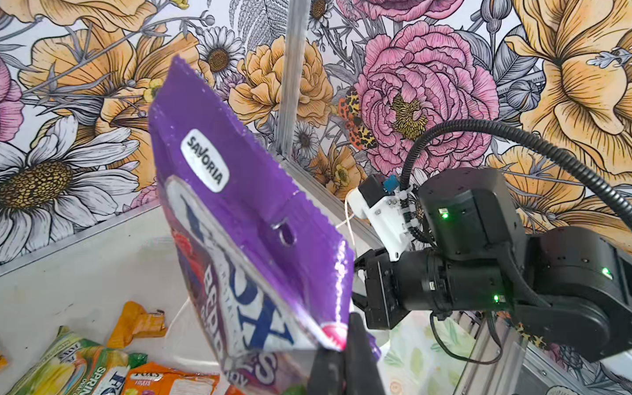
> Work out which of the surface at (x=600, y=163) and the surface at (x=167, y=314) is closer to the camera.
surface at (x=600, y=163)
> How much distance lies between the surface at (x=450, y=268) and the surface at (x=298, y=23), point to point (centimeters)? Round it. Leave out the unit.
69
> Find the depth of the surface at (x=24, y=342). (Unit: centimeters) Round it. Leave out the unit.
55
